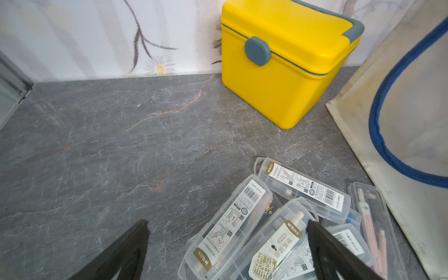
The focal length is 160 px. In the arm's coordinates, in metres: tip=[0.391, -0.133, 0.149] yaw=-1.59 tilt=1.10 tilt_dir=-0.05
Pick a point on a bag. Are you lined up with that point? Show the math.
Bag: at (412, 97)
Where the gripper would land if it went straight down: (222, 242)
Error right in the image ≈ 0.238 m
Error up in the image ≈ 0.143 m
Image right, in the arm's axes = (cos(yaw), sin(yaw)) = (cos(-1.59), sin(-1.59)) = (-0.019, -1.000)
Image up, in the arm's axes = (-sin(yaw), cos(yaw)) = (1.000, -0.019)
Move = error right · image right + error up · image up = 0.238 · (-0.019, -1.000) + 0.143 · (1.000, -0.019) = (0.138, -0.241) m
Goal = tip + move = (0.391, -0.133) + (0.138, -0.241) = (0.529, -0.374) m
Length of the move = √(0.138² + (-0.241)²) = 0.278 m
Lined up (within 0.02 m)? 0.278 ≥ 0.02, so no
